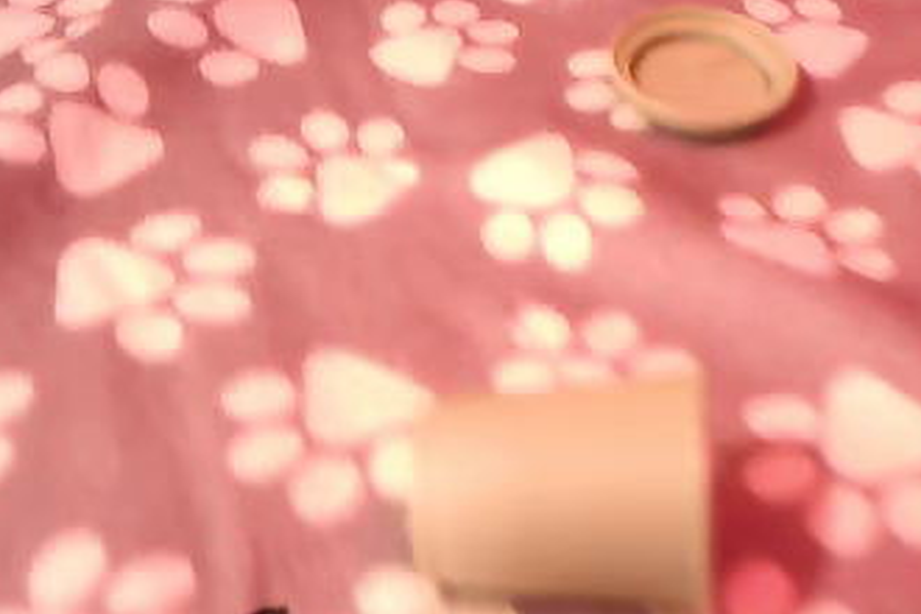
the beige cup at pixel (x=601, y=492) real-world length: 4 centimetres.
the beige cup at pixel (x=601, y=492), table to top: 3 centimetres.
